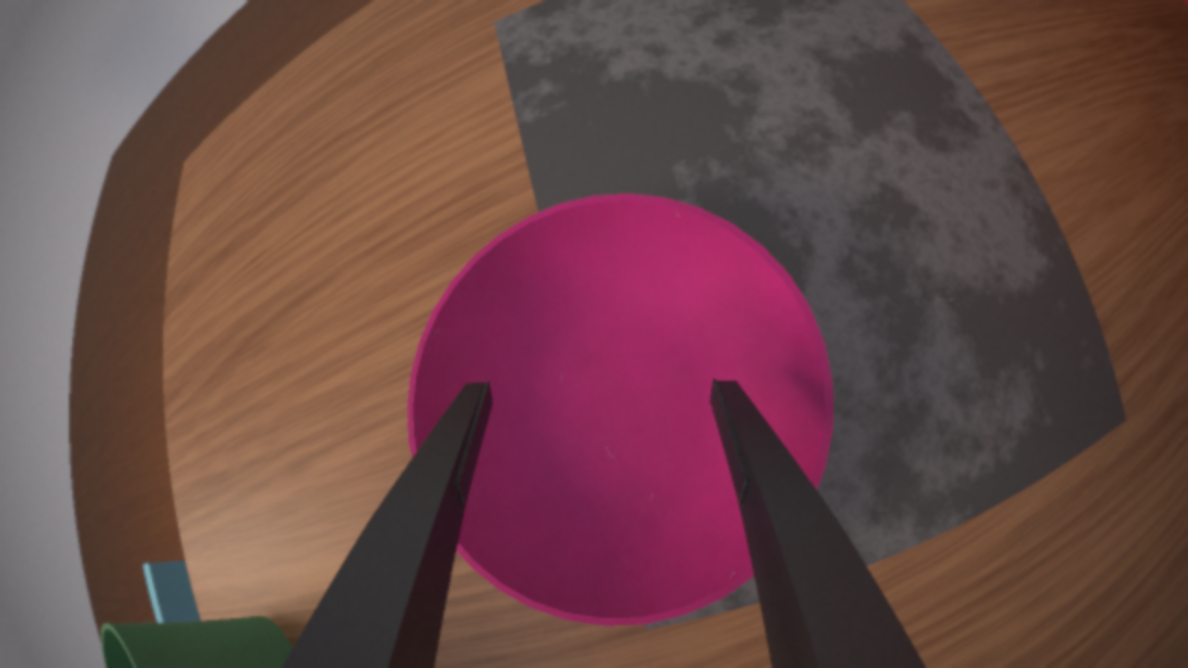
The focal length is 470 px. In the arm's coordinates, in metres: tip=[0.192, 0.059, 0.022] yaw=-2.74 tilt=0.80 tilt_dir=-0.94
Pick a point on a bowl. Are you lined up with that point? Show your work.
Bowl: at (619, 401)
Going straight down, the gripper lands at: (623, 402)
Gap right in the image ≈ -0.002 m
Gap up in the image ≈ 0.001 m
Image right, in the arm's axes = (cos(yaw), sin(yaw)) = (cos(-2.74), sin(-2.74)) = (-0.920, -0.391)
Image up, in the arm's axes = (-sin(yaw), cos(yaw)) = (0.391, -0.920)
Move = gap right × image right + gap up × image up = -0.002 × (-0.920, -0.391) + 0.001 × (0.391, -0.920) = (0.002, 0.000) m
Goal = tip + move = (0.192, 0.059) + (0.002, 0.000) = (0.194, 0.059) m
Length of the move = √(0.002² + 0.000²) = 0.002 m
Lined up (within 0.02 m)? 0.002 < 0.02, so yes
